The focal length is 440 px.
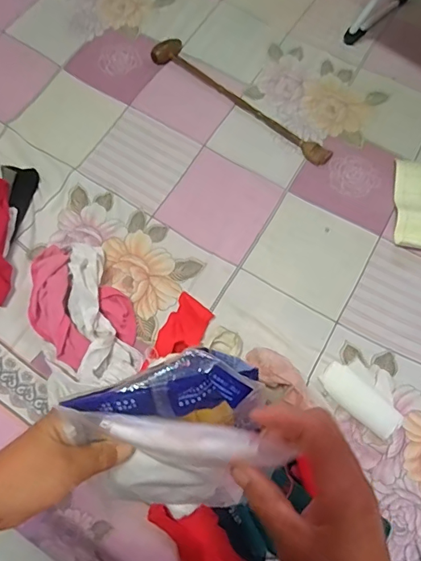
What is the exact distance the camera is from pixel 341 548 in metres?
0.253

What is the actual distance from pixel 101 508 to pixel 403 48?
45.45 inches

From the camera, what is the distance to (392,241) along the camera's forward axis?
2.721 feet

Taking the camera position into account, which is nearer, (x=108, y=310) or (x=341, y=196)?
(x=108, y=310)

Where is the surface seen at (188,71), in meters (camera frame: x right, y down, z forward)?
(-0.051, -0.469, 1.000)

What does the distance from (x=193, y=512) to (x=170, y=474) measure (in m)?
0.278

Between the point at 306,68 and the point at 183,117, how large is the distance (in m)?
0.323

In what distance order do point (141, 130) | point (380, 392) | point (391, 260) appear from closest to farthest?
point (380, 392)
point (391, 260)
point (141, 130)

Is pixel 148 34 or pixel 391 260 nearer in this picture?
pixel 391 260

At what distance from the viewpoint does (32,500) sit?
306 millimetres

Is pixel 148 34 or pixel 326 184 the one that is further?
pixel 148 34

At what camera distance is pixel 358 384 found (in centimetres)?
70.9

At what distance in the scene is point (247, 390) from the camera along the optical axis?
1.091ft

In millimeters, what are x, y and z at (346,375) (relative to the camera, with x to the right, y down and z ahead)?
(219, 154, 716)

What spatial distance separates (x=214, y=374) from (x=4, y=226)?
0.605 meters

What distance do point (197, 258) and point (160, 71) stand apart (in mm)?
471

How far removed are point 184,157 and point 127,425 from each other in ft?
2.365

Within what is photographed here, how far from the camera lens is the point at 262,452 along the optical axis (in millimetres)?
328

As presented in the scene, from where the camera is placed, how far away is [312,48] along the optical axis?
1.057 m

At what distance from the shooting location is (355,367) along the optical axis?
725 mm

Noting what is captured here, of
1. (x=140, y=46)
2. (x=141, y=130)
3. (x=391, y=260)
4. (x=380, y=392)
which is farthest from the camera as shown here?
(x=140, y=46)

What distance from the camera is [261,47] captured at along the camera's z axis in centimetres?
105.0

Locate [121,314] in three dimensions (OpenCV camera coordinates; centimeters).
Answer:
(-15.2, 5.9, 75.7)
